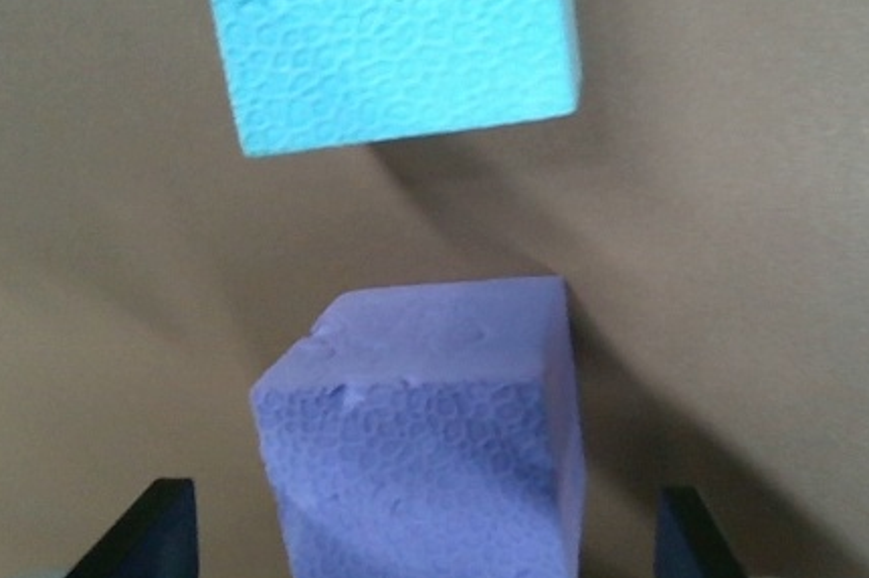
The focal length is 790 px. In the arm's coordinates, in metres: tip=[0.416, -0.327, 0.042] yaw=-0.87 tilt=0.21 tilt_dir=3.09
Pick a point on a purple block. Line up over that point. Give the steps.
Purple block: at (427, 488)
Going straight down, the gripper lands at: (428, 525)
Error right in the picture ~ 0.002 m
Error up in the picture ~ 0.015 m
Picture right, in the arm's axes = (cos(yaw), sin(yaw)) = (cos(-0.87), sin(-0.87)) = (0.645, -0.764)
Picture up, in the arm's axes = (-sin(yaw), cos(yaw)) = (0.764, 0.645)
Move = error right * picture right + error up * picture up = 0.002 * (0.645, -0.764) + 0.015 * (0.764, 0.645) = (0.013, 0.008) m
Goal = tip + move = (0.416, -0.327) + (0.013, 0.008) = (0.429, -0.319) m
Distance to move = sqrt(0.013**2 + 0.008**2) = 0.015 m
Already lined up (within 0.02 m)? 0.015 < 0.02, so yes
